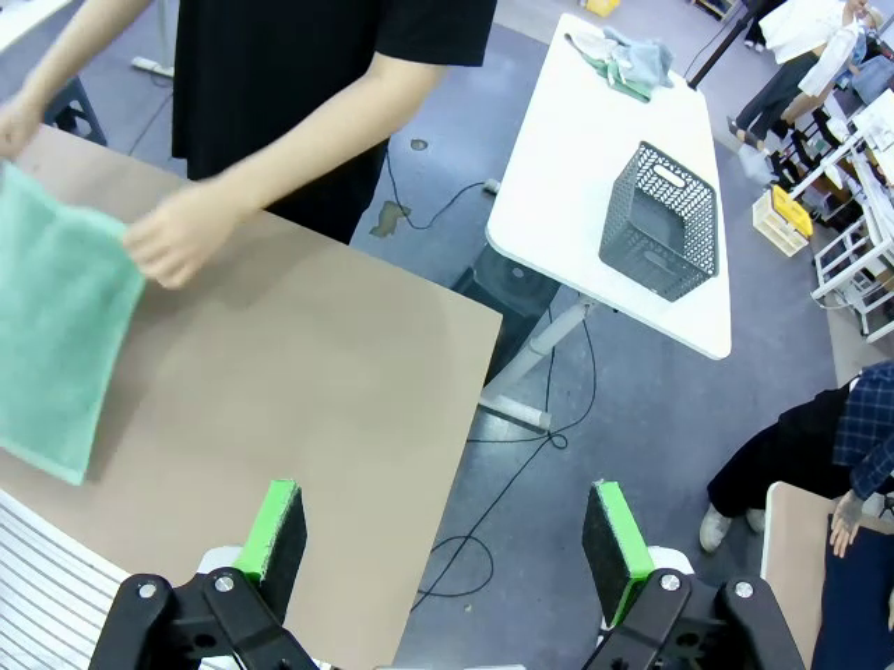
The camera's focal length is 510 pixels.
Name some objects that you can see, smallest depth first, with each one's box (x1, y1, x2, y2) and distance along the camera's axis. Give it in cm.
1. white table: [0, 128, 500, 670], 72.4 cm
2. navy blue cloth: [833, 362, 894, 500], 97.5 cm
3. white table: [761, 483, 894, 667], 98.9 cm
4. dark gray plastic basket: [599, 142, 718, 302], 109.7 cm
5. white table: [482, 14, 731, 430], 114.4 cm
6. light blue cloth: [603, 27, 673, 91], 130.3 cm
7. white table: [131, 0, 175, 78], 193.2 cm
8. white metal rack: [791, 91, 894, 342], 251.4 cm
9. yellow and white crate: [753, 186, 813, 257], 271.2 cm

